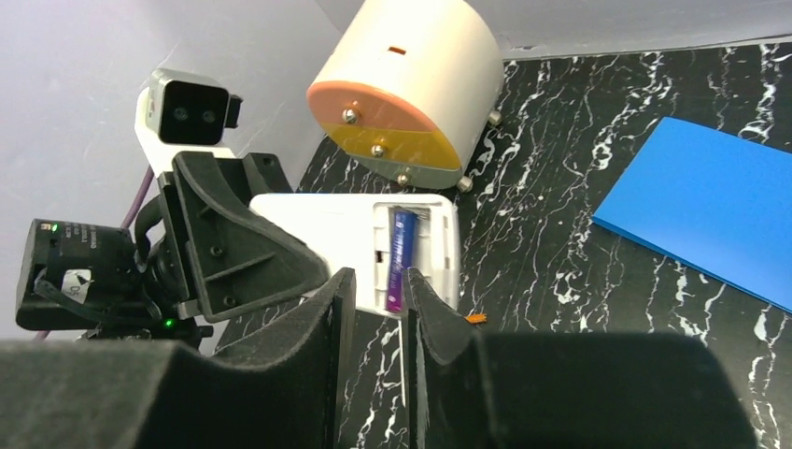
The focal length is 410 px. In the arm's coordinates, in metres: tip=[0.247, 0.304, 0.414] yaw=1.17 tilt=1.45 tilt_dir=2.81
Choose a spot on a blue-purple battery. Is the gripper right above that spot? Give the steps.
Blue-purple battery: pixel (405, 219)
Spot straight below the gripper: (575, 407)
Error right in the picture ≈ 0.007 m (as if seen from straight overhead; perspective puts the point's pixel left of the landing spot)
Error up in the picture ≈ 0.030 m
Picture right, in the arm's axes = (cos(yaw), sin(yaw)) = (cos(1.17), sin(1.17)) = (0.390, 0.921)
Picture up, in the arm's axes = (-sin(yaw), cos(yaw)) = (-0.921, 0.390)
Move = error right × picture right + error up × picture up = 0.007 × (0.390, 0.921) + 0.030 × (-0.921, 0.390) = (-0.025, 0.018) m
Goal = tip + move = (0.247, 0.304) + (-0.025, 0.018) = (0.222, 0.322) m
Length of the move = √((-0.025)² + 0.018²) = 0.031 m
Lined up (within 0.02 m)? 0.031 ≥ 0.02, so no
